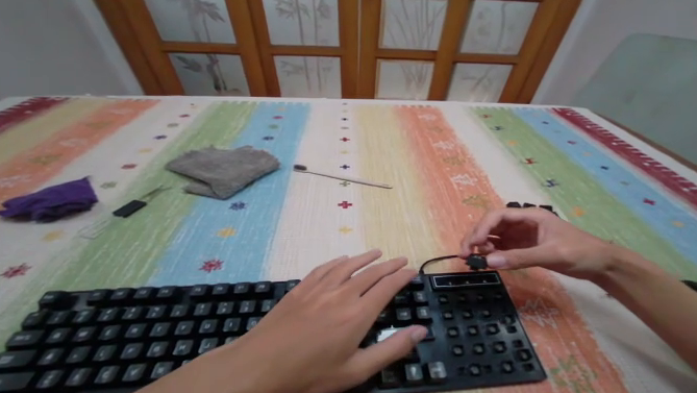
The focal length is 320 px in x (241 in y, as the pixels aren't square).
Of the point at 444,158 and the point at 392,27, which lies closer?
the point at 444,158

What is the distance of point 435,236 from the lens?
41.1cm

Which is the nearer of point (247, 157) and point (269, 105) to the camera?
point (247, 157)

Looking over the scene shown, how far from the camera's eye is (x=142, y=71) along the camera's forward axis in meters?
2.066

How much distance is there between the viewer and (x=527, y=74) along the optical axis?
6.526 feet

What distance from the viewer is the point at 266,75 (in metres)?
2.090

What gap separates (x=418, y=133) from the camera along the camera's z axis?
662 mm

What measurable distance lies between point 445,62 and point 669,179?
1.828 metres

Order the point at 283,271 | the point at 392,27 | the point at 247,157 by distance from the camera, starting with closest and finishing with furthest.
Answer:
1. the point at 283,271
2. the point at 247,157
3. the point at 392,27

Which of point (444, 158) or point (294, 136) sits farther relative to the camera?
point (294, 136)

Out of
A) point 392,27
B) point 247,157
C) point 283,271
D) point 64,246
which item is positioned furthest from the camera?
point 392,27

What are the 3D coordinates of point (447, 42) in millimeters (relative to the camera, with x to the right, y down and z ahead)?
(604, -1241, 1873)

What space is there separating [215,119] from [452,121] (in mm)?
521

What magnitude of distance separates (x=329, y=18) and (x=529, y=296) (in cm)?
214.9

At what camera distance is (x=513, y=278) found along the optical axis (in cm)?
35.8

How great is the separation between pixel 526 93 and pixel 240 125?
2190 millimetres

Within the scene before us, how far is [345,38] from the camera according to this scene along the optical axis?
1.877 meters

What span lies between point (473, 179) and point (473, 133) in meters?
0.214

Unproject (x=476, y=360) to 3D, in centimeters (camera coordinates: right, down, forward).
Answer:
(11.2, 18.9, 27.8)

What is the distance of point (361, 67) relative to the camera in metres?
2.032

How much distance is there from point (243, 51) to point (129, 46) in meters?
0.617

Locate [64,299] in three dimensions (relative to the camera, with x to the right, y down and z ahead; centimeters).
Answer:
(-25.6, 12.3, 32.8)

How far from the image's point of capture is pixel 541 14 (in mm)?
1666
